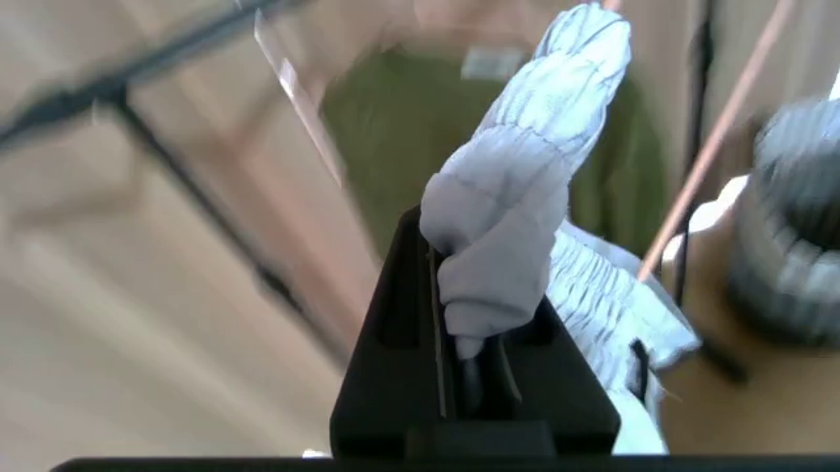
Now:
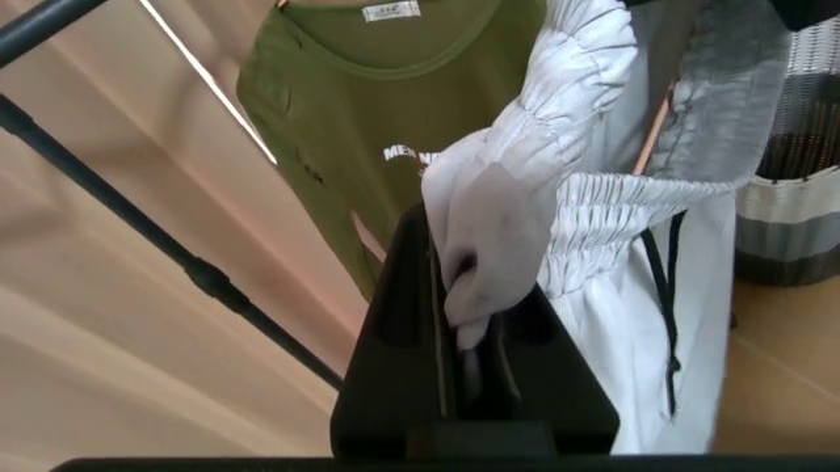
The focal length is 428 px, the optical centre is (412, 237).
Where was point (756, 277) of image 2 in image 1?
[775, 340]
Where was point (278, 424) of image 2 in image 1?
[293, 415]
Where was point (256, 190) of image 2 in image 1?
[314, 198]
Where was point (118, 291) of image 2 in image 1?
[172, 277]
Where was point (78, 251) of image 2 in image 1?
[143, 236]
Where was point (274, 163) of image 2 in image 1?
[339, 177]
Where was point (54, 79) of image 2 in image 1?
[153, 78]
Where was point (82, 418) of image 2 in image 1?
[117, 388]
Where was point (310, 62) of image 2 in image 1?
[399, 98]
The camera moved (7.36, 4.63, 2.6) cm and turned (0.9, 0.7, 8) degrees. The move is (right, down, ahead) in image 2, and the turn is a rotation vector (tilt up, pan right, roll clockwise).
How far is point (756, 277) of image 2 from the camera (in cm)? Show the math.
In image 1: (775, 340)
Lens distortion: too large to triangulate
Estimated depth ≈ 95.6 cm
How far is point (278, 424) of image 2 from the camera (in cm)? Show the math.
In image 1: (293, 415)
Lens distortion: small
Without the rotation = (293, 415) rotated by (-0.9, -0.7, -8) degrees = (313, 439)
Parallax in x = 313 − 278 = 35 px
Pixels from centre = 313 − 412 = -99 px
Depth = (focal length × move right − pixels from centre × move ahead) ÷ parallax = (428 × 7.36 − (-99) × 2.6) ÷ 35 = (3150.08 − (-257.4)) ÷ 35 = 3407.48 ÷ 35 = 97.4 cm
